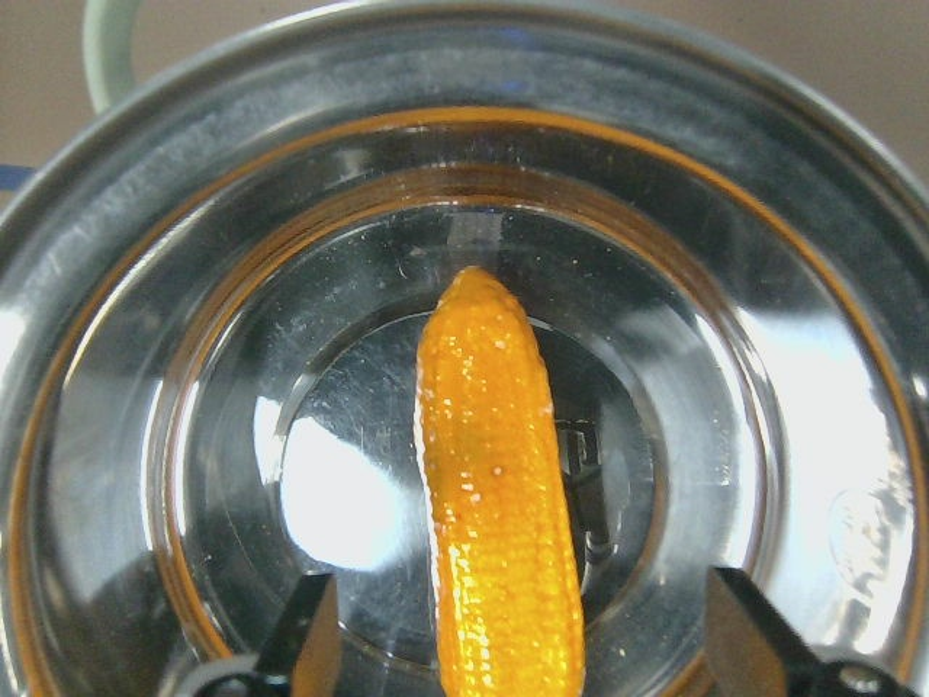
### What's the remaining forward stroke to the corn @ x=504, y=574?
Close to 0.020 meters.

